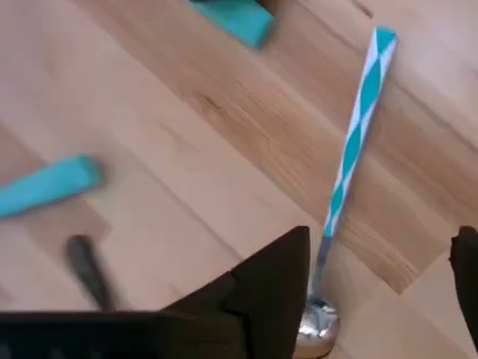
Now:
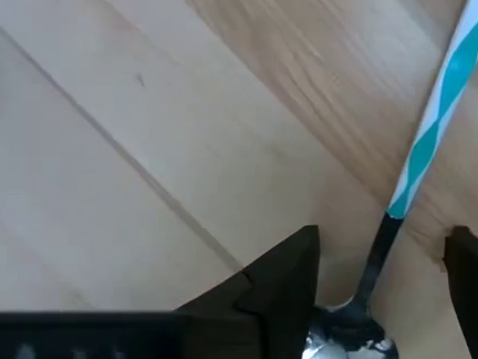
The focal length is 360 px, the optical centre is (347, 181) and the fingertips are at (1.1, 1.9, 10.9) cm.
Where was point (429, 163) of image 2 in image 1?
[342, 202]
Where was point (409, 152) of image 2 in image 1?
[331, 197]
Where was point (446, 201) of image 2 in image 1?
[364, 225]
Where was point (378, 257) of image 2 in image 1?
[321, 260]
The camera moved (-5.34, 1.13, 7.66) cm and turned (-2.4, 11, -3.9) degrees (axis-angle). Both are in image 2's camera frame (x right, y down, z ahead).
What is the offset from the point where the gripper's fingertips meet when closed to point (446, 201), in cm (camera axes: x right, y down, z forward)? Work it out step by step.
Same point in image 1: (364, 225)
Lens distortion: small
Without the rotation = (364, 225) rotated by (2.4, -11, 3.9) degrees = (292, 209)
Shift in x = 292 − 446 = -154 px
Pixels from centre = 292 − 347 = -55 px
Depth = (focal length × move right − pixels from centre × move ahead) / shift = (360 × (-5.34) − (-55) × 7.66) / (-154) = (-1922.4 − (-421.3)) / (-154) = -1501.1 / (-154) = 9.7 cm
Right of the camera = (x − centre x) × depth / focal length = (446 − 347) × 9.7 / 360 = 2.7 cm
Down from the camera = (y − centre y) × depth / focal length = (201 − 181) × 9.7 / 360 = 0.5 cm
Offset = (right, down, depth) − fingertips = (2.7, 0.5, 9.7) − (1.1, 1.9, 10.9) = (1.6, -1.4, -1.2) cm
Between the fingers? maybe
